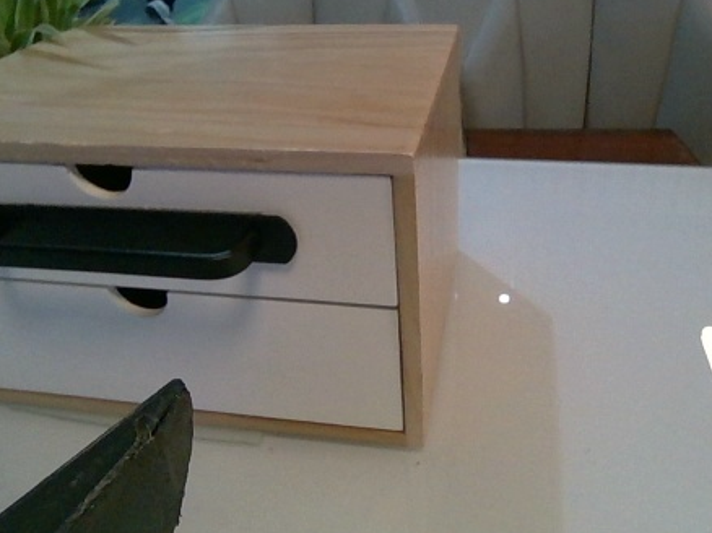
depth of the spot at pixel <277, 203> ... 13.6 in.
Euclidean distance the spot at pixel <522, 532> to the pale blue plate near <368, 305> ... Pale blue plate not found.
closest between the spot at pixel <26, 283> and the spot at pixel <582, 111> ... The spot at pixel <26, 283>.
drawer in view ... True.
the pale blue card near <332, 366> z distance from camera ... No pale blue card visible.
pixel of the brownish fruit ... Not in frame.
